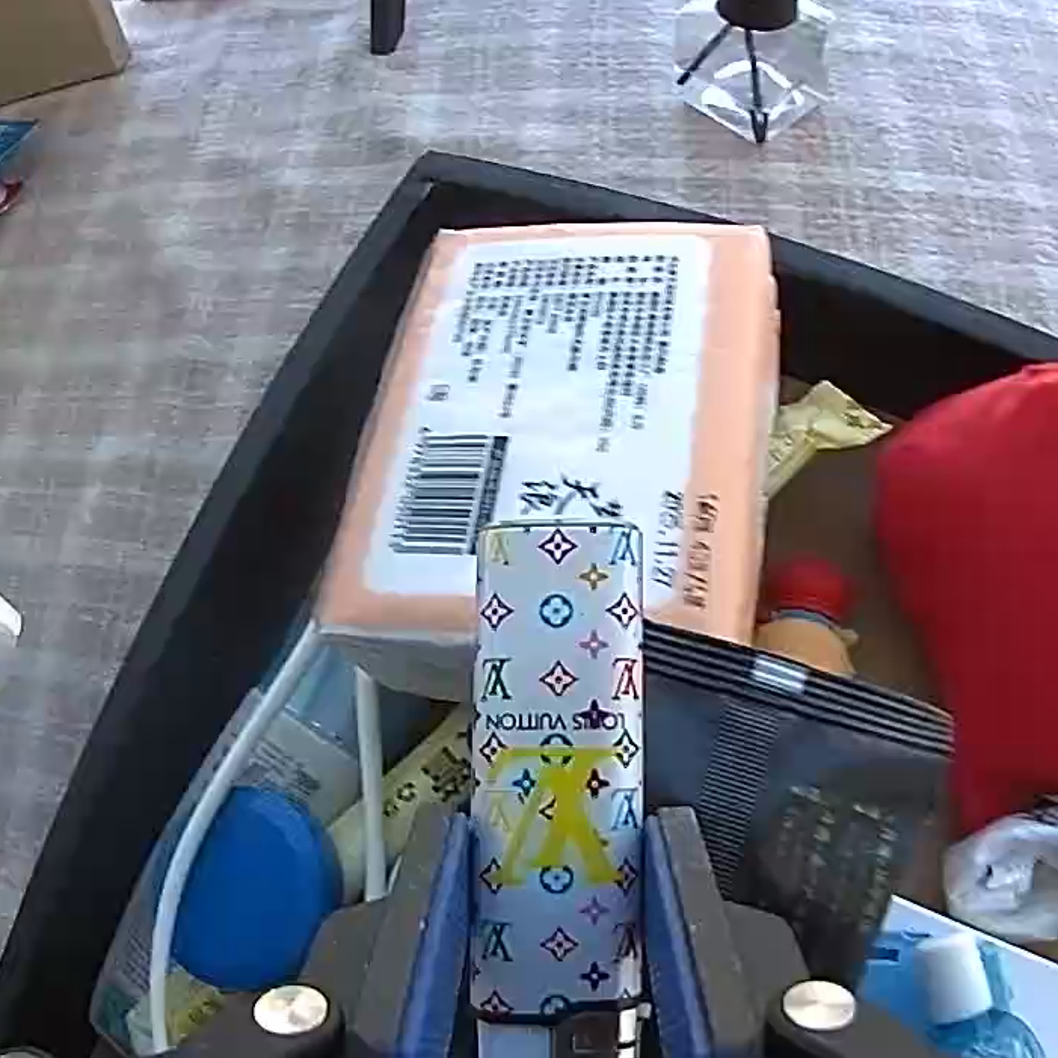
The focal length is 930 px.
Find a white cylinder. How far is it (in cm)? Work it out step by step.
Position in the image: (559, 778)
Edge pixels: (470, 807), (644, 808)
Size in the image = √((644 - 470)² + (808 - 807)²) = 174 px
Actual size ≈ 2.3 cm
Depth = focal length · actual size / size in the image = 930 · 2.3 / 174 = 12.3 cm
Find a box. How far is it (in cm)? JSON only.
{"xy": [261, 436], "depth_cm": 24.3}
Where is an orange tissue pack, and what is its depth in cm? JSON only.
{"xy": [566, 399], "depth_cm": 19.4}
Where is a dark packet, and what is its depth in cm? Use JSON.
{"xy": [824, 794], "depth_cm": 15.6}
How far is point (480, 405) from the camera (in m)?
0.198
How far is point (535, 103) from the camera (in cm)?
33.1
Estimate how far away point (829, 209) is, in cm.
30.1
